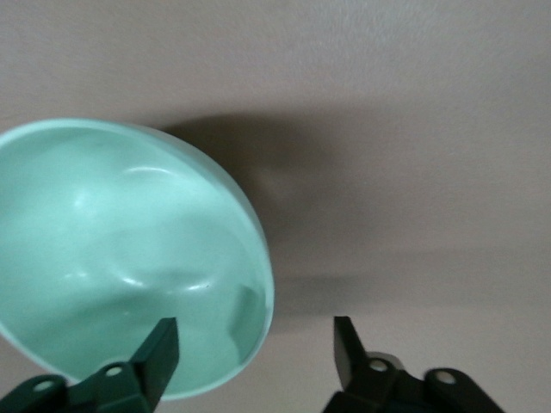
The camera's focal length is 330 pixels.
Prompt: Who's farther from the camera here, the spot at (x=411, y=74) or the spot at (x=241, y=289)?
Response: Depth comparison of the spot at (x=411, y=74) and the spot at (x=241, y=289): the farther is the spot at (x=241, y=289).

Prompt: What is the distance between the camera and the spot at (x=534, y=79)? Give it in cm.
Response: The spot at (x=534, y=79) sits 14cm from the camera.

Prompt: camera distance: the spot at (x=449, y=299) less than the spot at (x=372, y=132)? Return a boolean.
Response: false

